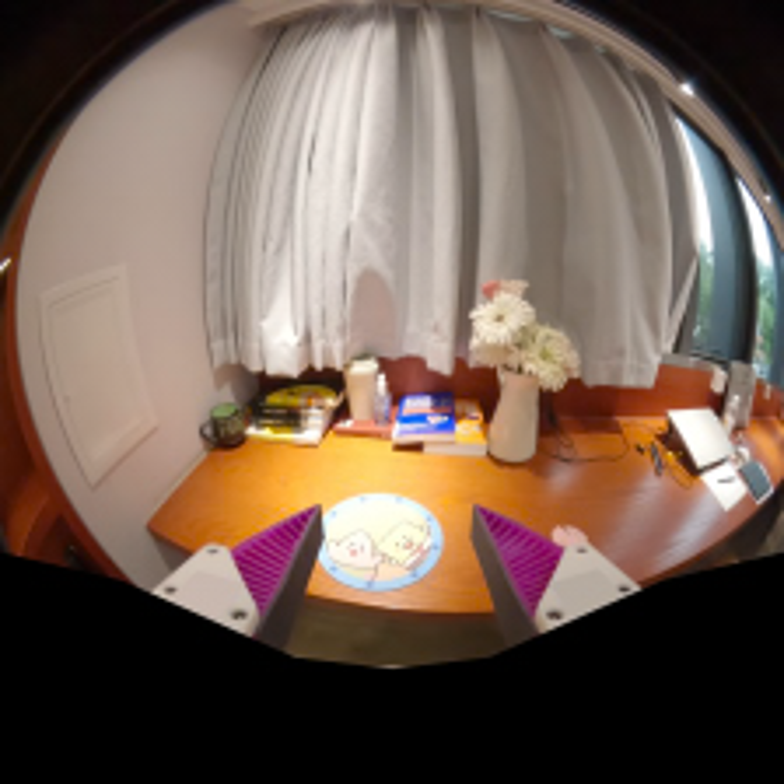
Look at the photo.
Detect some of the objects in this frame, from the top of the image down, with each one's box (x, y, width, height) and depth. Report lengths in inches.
- white flower: [500, 280, 28, 18], 21.5 in
- white flower: [469, 290, 67, 56], 20.6 in
- white flower: [522, 326, 56, 66], 20.4 in
- white flower: [469, 340, 42, 28], 22.8 in
- beige cylindrical container: [343, 357, 35, 63], 29.0 in
- white flower vase: [486, 368, 53, 94], 25.2 in
- clear plastic bottle: [374, 374, 18, 50], 29.6 in
- blue book: [392, 392, 63, 52], 29.5 in
- dark green mug: [200, 402, 45, 46], 27.0 in
- round cartoon placemat: [318, 494, 126, 98], 18.7 in

